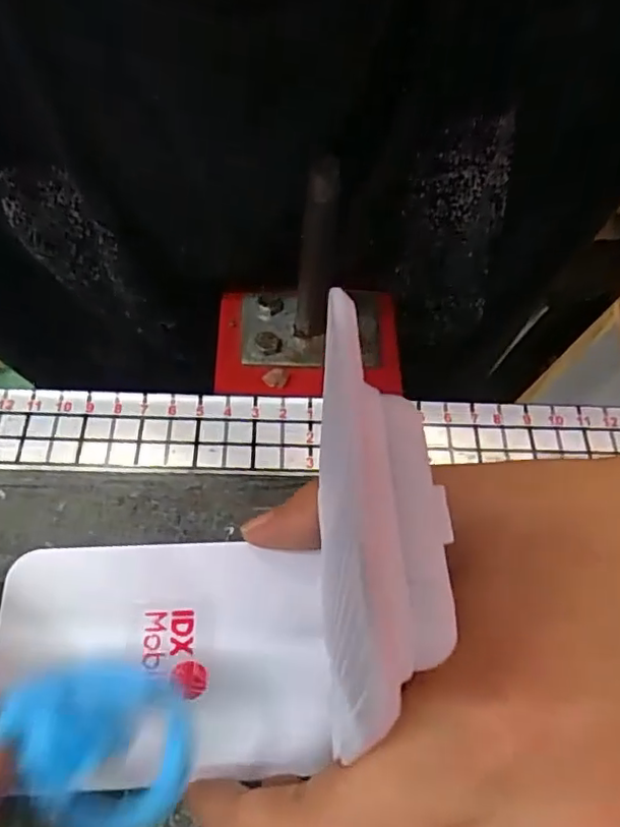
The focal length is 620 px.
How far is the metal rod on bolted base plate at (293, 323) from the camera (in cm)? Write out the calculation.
Opposite edges: (319, 162), (319, 396)
Real size ≈ 8.9 cm
Size in the image = 396 − 162 = 234 px
Distance = focal length × real size ÷ size in the image = 620 × 8.9 ÷ 234 = 23.6 cm
